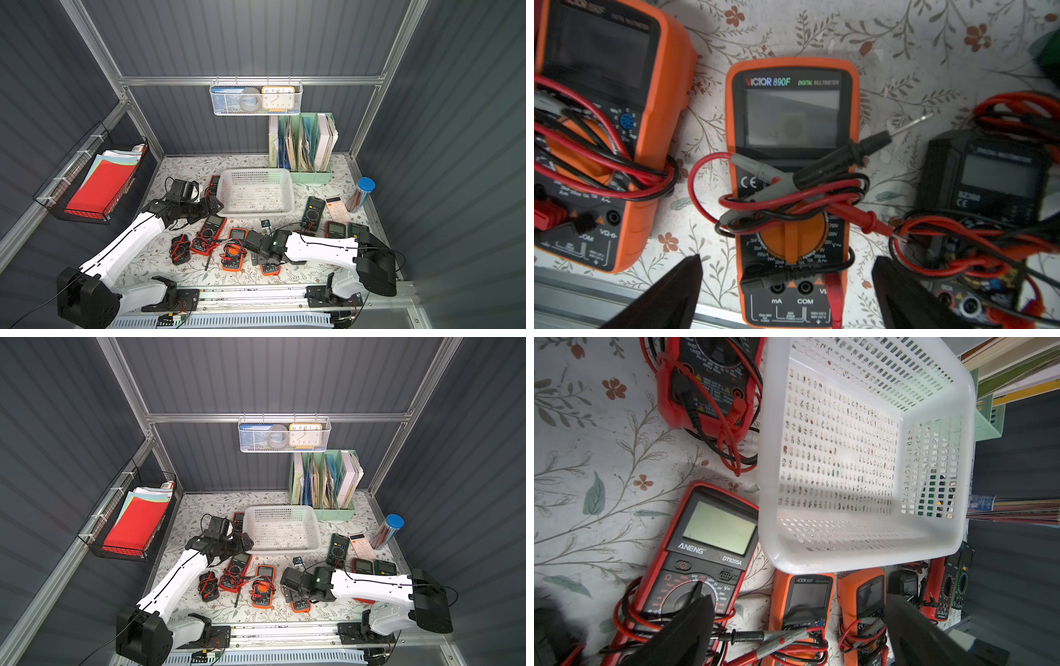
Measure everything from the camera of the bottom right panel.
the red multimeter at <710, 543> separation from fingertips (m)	0.12
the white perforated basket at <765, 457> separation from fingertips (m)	0.09
